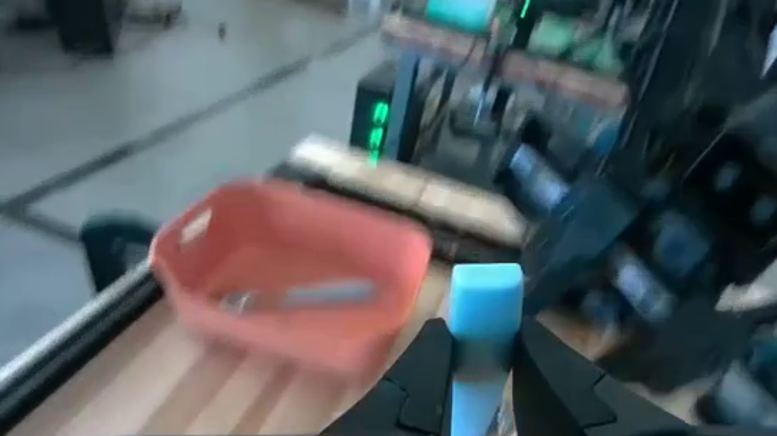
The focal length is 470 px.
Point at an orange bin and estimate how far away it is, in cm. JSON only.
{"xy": [272, 236], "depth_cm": 46.2}
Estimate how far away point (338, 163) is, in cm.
61.7
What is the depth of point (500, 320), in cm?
9.1
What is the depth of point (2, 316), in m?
1.298
